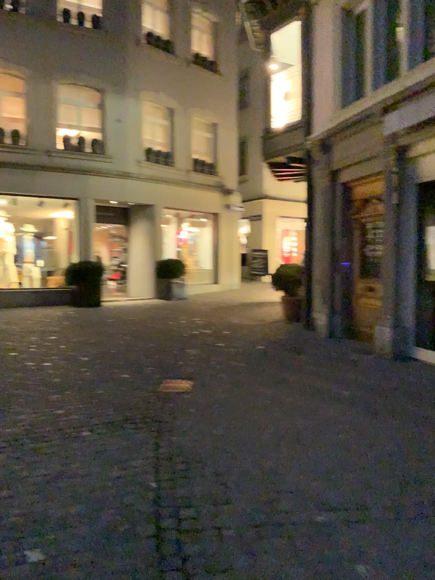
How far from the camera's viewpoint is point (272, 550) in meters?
2.17

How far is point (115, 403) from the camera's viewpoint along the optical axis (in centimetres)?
428

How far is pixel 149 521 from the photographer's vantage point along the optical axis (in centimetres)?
241

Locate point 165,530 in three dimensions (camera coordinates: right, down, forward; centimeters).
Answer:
(-25, 120, 234)

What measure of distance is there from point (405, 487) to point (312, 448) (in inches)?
28.0

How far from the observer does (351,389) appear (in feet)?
15.0

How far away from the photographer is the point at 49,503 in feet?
8.38

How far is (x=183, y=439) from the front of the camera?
3.47 meters

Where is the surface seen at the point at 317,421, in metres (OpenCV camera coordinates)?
(0.80, 1.09, 3.81)

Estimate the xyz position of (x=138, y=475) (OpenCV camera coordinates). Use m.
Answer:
(-0.47, 1.16, 2.90)

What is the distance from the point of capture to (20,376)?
498cm

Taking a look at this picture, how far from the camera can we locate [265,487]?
276 centimetres

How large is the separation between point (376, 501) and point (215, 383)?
257 cm

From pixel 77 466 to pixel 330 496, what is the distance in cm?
154

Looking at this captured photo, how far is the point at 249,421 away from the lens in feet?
12.6
